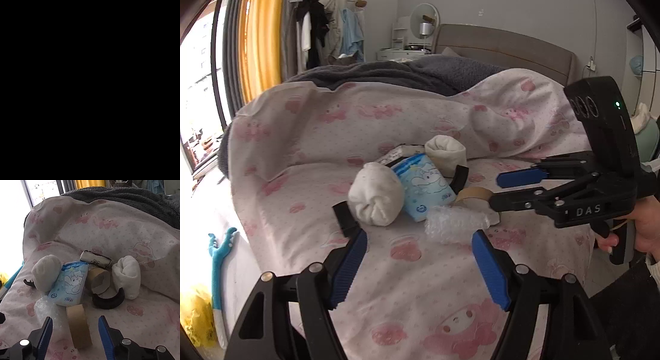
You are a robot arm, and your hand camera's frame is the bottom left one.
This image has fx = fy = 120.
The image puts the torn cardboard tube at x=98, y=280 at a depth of 20.3 cm.
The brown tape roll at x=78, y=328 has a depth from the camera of 12.4 cm.
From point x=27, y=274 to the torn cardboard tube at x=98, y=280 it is 19.5 cm.
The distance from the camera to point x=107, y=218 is 28.7 cm.
